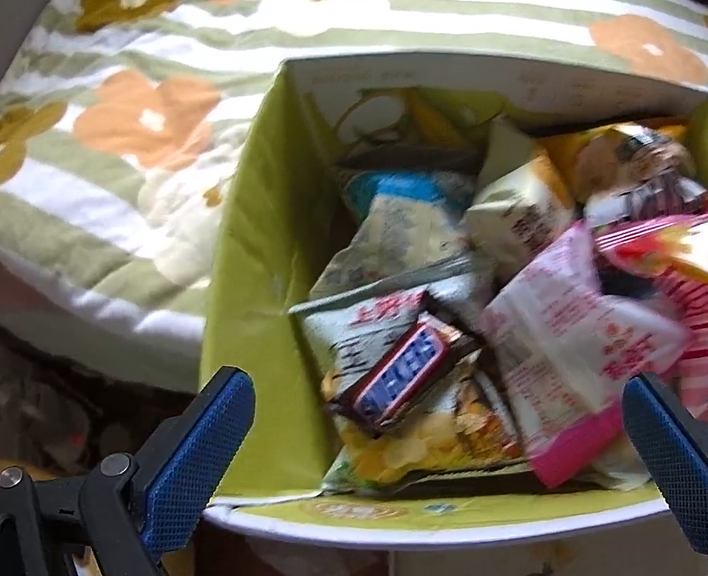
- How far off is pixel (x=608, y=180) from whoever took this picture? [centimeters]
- approximately 21.3cm
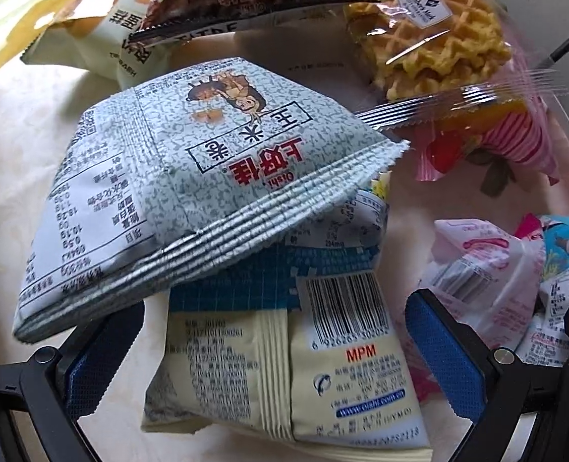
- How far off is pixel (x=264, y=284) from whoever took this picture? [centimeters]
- approximately 8.8cm
